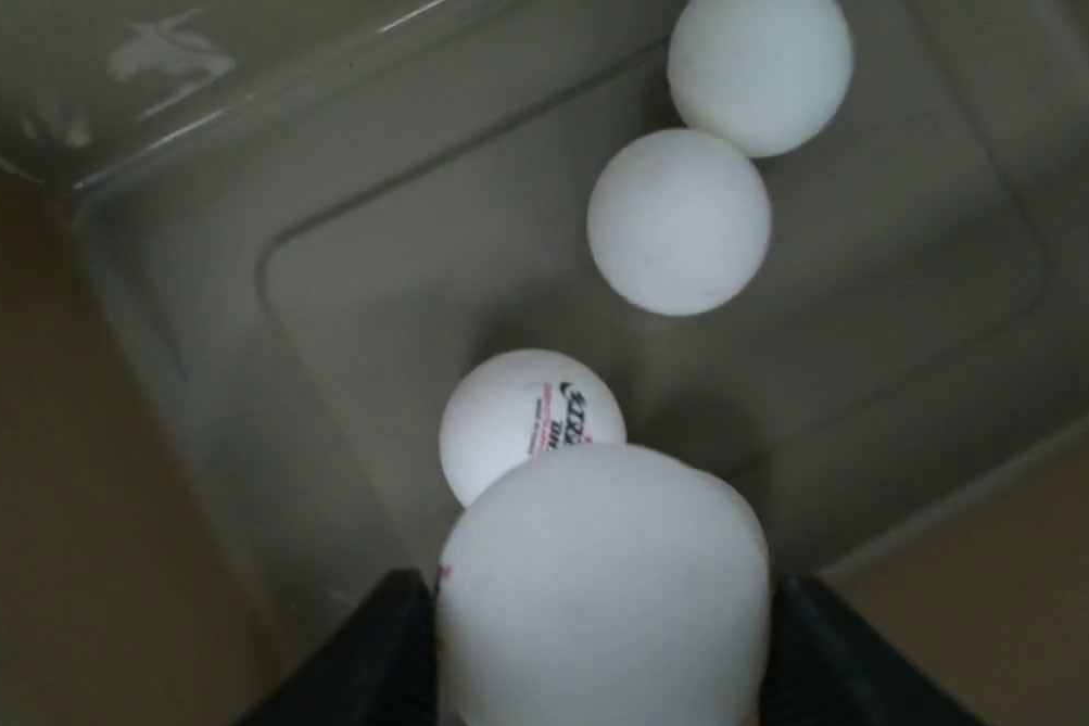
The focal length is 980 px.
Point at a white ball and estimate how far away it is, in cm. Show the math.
Position in the image: (679, 220)
Edge pixels: (679, 129), (679, 315)
Size in the image = 315 - 129 = 186 px
Real size ≈ 3.9 cm
Depth = focal length · real size / size in the image = 980 · 3.9 / 186 = 20.5 cm
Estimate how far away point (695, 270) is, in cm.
20.7
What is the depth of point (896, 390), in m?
0.241
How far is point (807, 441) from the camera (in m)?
0.238
